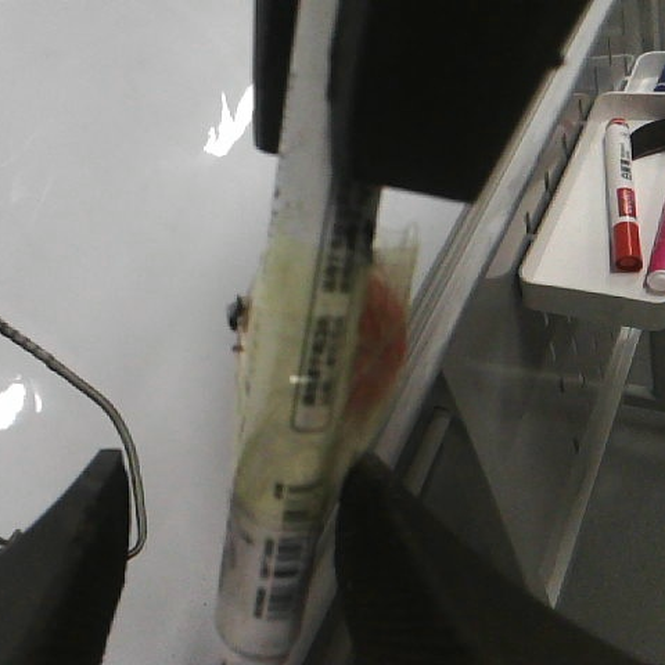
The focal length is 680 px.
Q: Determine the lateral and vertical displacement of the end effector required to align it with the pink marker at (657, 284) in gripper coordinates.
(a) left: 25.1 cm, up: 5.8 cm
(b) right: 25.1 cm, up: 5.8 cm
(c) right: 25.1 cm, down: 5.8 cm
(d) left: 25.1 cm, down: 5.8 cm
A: c
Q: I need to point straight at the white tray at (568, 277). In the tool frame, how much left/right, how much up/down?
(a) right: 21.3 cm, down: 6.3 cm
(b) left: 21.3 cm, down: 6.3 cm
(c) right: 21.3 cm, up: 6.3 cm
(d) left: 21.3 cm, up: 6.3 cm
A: a
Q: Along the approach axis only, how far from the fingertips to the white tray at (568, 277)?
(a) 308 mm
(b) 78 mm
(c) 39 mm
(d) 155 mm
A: a
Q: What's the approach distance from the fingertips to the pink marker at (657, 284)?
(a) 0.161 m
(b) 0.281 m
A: b
